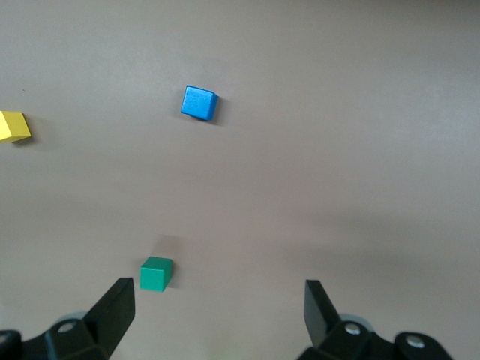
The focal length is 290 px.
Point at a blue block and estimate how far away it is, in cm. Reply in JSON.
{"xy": [199, 104], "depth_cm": 50.5}
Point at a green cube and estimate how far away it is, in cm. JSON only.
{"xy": [155, 270], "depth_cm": 56.9}
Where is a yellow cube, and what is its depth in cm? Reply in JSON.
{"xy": [13, 129], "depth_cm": 55.0}
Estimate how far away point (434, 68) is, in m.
0.517
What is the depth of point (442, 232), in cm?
56.8
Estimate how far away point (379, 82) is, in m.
0.527
